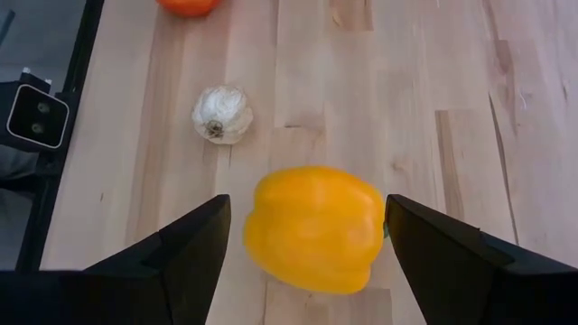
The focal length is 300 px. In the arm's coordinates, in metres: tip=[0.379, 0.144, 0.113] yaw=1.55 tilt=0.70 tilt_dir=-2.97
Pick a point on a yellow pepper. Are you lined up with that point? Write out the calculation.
Yellow pepper: pixel (313, 234)
Spot straight below the gripper: (322, 225)
Gap right in the picture ~ -0.005 m
Gap up in the picture ~ -0.005 m
Picture right, in the arm's axes = (cos(yaw), sin(yaw)) = (cos(1.55), sin(1.55)) = (0.021, 1.000)
Picture up, in the arm's axes = (-sin(yaw), cos(yaw)) = (-1.000, 0.021)
Move = gap right * picture right + gap up * picture up = -0.005 * (0.021, 1.000) + (-0.005) * (-1.000, 0.021) = (0.005, -0.005) m
New position = tip + move = (0.379, 0.144) + (0.005, -0.005) = (0.384, 0.139) m
Length of the move = sqrt(0.005**2 + (-0.005)**2) = 0.007 m
Lined up (within 0.02 m)? 0.007 < 0.02, so yes
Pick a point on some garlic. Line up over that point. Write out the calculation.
Garlic: pixel (221, 112)
Spot straight below the gripper: (322, 225)
Gap right in the picture ~ -0.071 m
Gap up in the picture ~ 0.082 m
Picture right, in the arm's axes = (cos(yaw), sin(yaw)) = (cos(1.55), sin(1.55)) = (0.021, 1.000)
Picture up, in the arm's axes = (-sin(yaw), cos(yaw)) = (-1.000, 0.021)
Move = gap right * picture right + gap up * picture up = -0.071 * (0.021, 1.000) + 0.082 * (-1.000, 0.021) = (-0.083, -0.069) m
New position = tip + move = (0.379, 0.144) + (-0.083, -0.069) = (0.296, 0.075) m
Length of the move = sqrt((-0.083)**2 + (-0.069)**2) = 0.108 m
Already lined up (within 0.02 m)? 0.108 >= 0.02, so no
